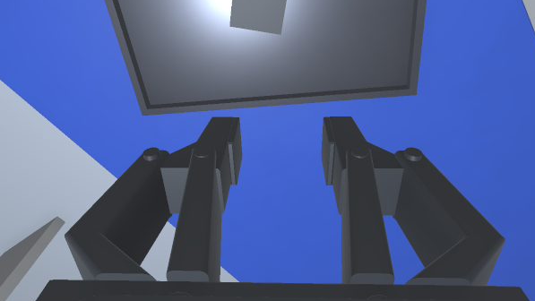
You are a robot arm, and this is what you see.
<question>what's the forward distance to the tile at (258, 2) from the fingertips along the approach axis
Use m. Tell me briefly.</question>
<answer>Still 0.234 m.</answer>
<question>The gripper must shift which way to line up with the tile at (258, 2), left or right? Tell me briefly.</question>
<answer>Left, as far as I can tell.</answer>
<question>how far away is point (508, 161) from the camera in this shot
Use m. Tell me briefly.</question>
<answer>Close to 0.413 m.</answer>
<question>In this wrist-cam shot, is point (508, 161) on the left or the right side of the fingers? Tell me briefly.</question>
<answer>Looks like right.</answer>
